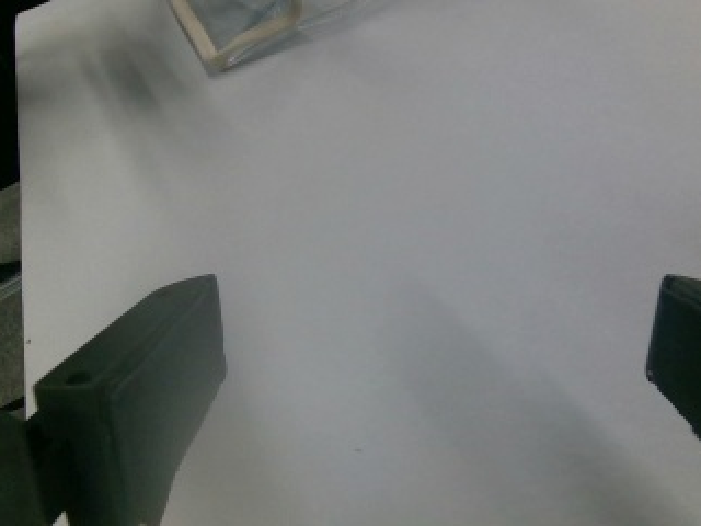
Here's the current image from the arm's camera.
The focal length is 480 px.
**How far back from the lens is the surface at 384,465?
A. 0.076 m
B. 0.137 m
C. 0.042 m**
B. 0.137 m

**i need the depth for the surface at 193,229
A. 0.222 m
B. 0.114 m**
A. 0.222 m

**From where the camera is, is the surface at 139,128 the more distant one compared to the surface at 577,104?
A. Yes
B. No**
A. Yes

**camera to the surface at 546,215 distance pls
A. 0.170 m
B. 0.085 m**
A. 0.170 m

**Where along the depth axis is the surface at 614,408, counting from the camera?
A. 0.241 m
B. 0.126 m**
B. 0.126 m

**If you measured straight from the surface at 443,424 to the surface at 139,128 with a ruler, what would you get?
A. 0.248 m
B. 0.134 m
C. 0.040 m
D. 0.073 m**
A. 0.248 m

**Report the depth value at the surface at 443,424.
A. 0.138 m
B. 0.228 m
C. 0.374 m
D. 0.084 m**
A. 0.138 m

